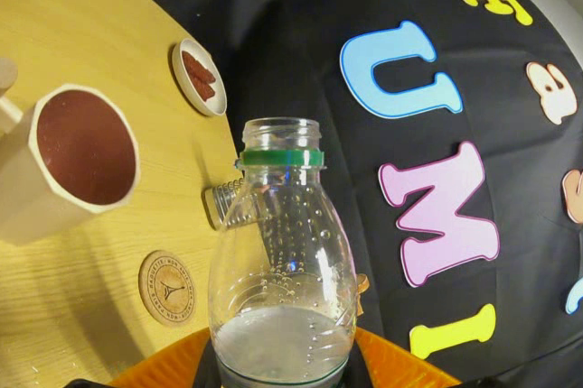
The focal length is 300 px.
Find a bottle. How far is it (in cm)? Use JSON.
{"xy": [283, 285], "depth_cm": 9.6}
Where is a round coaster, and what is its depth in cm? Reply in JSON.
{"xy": [167, 288], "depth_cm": 29.7}
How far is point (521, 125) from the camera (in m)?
0.61
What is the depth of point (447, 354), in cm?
66.6
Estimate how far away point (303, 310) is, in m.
0.10
